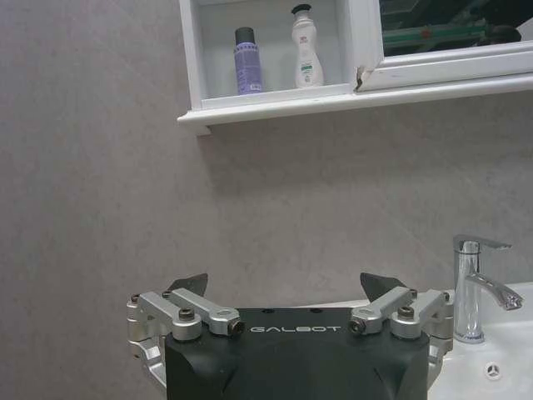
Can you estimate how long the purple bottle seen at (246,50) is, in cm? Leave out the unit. 11.4
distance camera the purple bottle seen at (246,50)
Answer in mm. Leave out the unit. 562
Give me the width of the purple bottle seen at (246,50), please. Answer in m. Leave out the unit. 0.044
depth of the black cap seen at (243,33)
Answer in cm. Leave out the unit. 56.3
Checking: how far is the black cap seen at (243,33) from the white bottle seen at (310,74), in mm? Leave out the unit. 135
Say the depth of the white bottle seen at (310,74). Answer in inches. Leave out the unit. 22.1
